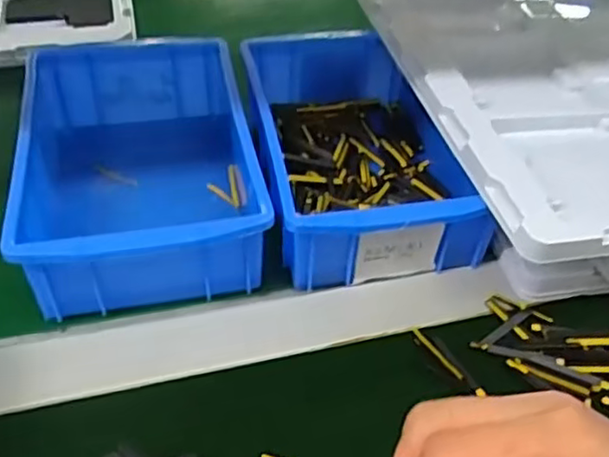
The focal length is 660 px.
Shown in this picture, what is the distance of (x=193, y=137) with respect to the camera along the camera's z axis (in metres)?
0.488

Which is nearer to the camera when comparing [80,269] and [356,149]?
[80,269]

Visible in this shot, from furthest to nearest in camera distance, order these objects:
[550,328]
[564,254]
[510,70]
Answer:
[510,70], [550,328], [564,254]

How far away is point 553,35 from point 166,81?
0.299m

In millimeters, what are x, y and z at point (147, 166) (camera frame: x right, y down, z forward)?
(-109, -43, 465)

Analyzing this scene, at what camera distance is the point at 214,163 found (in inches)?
18.36

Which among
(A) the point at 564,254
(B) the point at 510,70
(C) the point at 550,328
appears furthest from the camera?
(B) the point at 510,70

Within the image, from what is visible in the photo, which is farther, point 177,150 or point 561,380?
point 177,150

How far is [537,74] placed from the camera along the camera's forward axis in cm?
47.4

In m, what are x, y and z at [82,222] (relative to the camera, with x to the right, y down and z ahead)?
(-0.137, -0.004, 0.418)

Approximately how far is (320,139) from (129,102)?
0.468 ft

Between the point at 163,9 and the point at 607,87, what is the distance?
1.327 ft

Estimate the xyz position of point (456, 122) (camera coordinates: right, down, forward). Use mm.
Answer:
(93, -65, 399)

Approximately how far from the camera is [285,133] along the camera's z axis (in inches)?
18.72

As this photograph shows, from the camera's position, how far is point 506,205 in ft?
1.144

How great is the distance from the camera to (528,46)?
495mm

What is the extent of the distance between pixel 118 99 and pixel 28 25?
0.166m

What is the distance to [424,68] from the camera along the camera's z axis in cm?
43.9

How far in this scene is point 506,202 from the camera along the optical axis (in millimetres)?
350

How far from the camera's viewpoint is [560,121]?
0.420 metres

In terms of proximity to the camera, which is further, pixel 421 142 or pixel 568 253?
pixel 421 142

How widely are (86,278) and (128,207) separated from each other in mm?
92

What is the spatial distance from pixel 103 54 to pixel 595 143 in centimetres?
33.7
